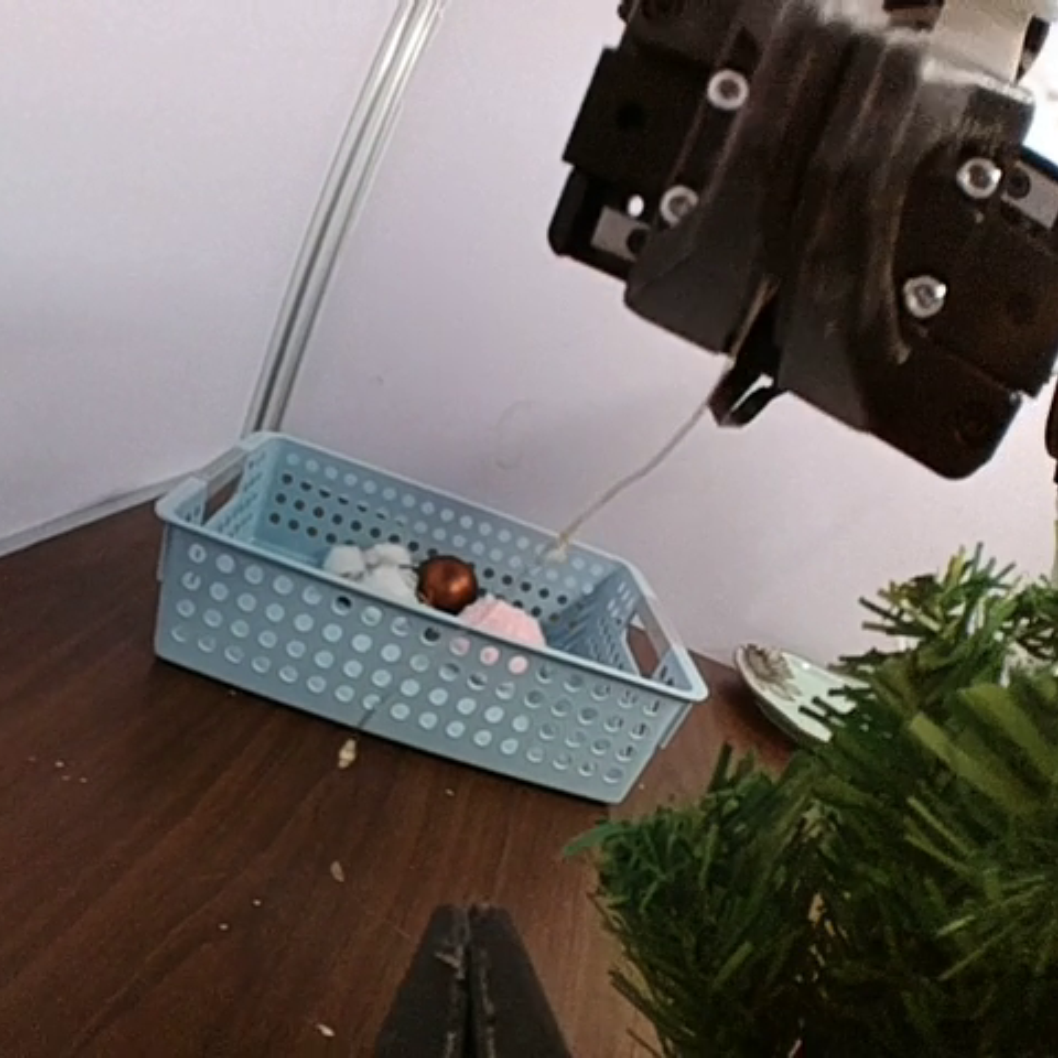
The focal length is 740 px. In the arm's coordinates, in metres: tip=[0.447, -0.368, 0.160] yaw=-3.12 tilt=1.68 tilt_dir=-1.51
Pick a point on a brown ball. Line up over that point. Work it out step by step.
Brown ball: at (448, 585)
Where the gripper would land: below the image
Gap right in the image ≈ 0.015 m
Gap up in the image ≈ 0.400 m
Image right, in the arm's axes = (cos(yaw), sin(yaw)) = (cos(-3.12), sin(-3.12)) = (-1.000, -0.022)
Image up, in the arm's axes = (-sin(yaw), cos(yaw)) = (0.022, -1.000)
Move = gap right · image right + gap up · image up = 0.015 · (-1.000, -0.022) + 0.400 · (0.022, -1.000) = (-0.006, -0.400) m
New position = tip + move = (0.447, -0.368) + (-0.006, -0.400) = (0.441, -0.768) m
Length of the move = √((-0.006)² + (-0.400)²) = 0.400 m
Lined up to begin with (within 0.02 m)? 0.400 ≥ 0.02, so no
